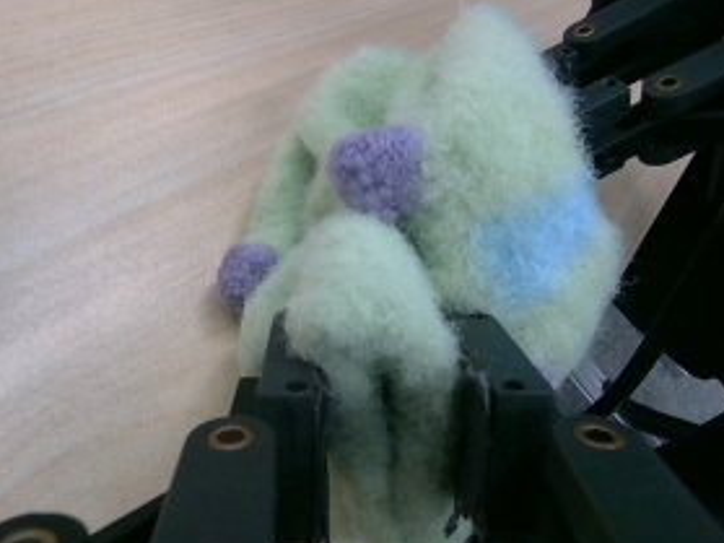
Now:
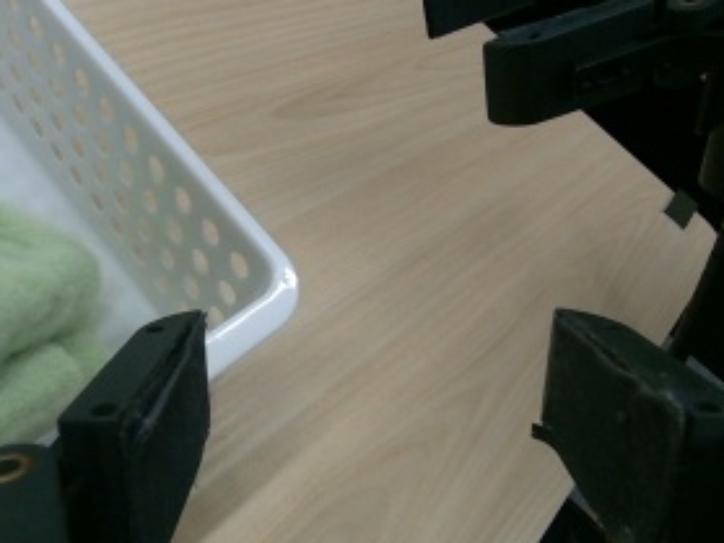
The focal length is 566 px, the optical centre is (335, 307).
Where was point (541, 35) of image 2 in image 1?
moved
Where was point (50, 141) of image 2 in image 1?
out of view
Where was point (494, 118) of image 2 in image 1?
moved
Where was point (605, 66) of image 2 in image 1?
moved
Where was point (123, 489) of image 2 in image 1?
on the gripper
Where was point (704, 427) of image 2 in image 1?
on the gripper
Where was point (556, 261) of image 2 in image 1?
hidden
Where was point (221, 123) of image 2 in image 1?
out of view
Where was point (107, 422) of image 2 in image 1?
on the gripper
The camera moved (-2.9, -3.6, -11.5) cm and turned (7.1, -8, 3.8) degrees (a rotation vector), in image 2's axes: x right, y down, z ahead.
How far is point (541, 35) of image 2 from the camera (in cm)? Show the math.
In image 1: it moved, so can't triangulate
Depth by eye ~ 13.8 cm
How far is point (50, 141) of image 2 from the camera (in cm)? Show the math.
In image 1: out of view, so can't triangulate
Depth by eye ~ 23.2 cm
